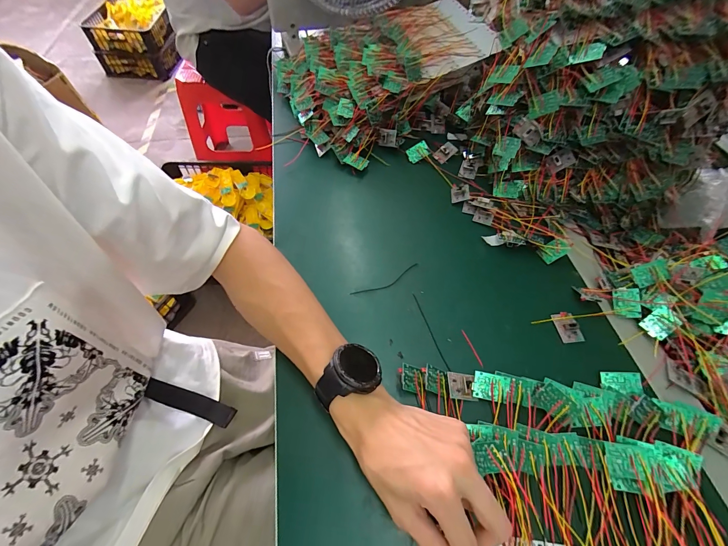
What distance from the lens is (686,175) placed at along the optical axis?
46.2 centimetres

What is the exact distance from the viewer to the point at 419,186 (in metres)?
0.505

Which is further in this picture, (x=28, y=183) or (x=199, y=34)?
(x=199, y=34)

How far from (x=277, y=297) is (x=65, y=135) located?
0.197 m

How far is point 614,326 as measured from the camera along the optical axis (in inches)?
14.84

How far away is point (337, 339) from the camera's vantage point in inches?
12.19

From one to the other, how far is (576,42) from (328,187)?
0.386 metres

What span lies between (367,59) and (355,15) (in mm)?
284

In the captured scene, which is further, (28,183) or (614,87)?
(614,87)

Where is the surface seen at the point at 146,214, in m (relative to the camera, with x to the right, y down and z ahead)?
(-0.187, -0.051, 0.268)

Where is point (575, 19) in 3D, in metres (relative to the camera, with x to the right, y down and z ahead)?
(0.273, -0.327, 0.402)

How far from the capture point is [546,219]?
1.487 ft

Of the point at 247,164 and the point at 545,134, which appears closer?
the point at 545,134

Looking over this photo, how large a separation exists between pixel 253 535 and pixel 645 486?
39.8cm

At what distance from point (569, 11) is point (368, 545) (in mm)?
639

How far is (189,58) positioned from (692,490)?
1.568m

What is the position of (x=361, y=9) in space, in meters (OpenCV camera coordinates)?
(-0.005, -0.619, 0.733)

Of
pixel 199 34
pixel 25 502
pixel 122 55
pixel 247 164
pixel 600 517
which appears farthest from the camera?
pixel 122 55

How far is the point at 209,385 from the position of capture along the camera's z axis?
1.389ft

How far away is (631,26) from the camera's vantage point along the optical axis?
1.265 feet

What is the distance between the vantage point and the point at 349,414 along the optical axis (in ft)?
0.868

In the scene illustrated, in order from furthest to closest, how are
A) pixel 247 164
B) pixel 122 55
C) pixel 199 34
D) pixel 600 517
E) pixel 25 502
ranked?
pixel 122 55
pixel 247 164
pixel 199 34
pixel 600 517
pixel 25 502

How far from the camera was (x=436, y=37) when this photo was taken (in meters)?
0.557
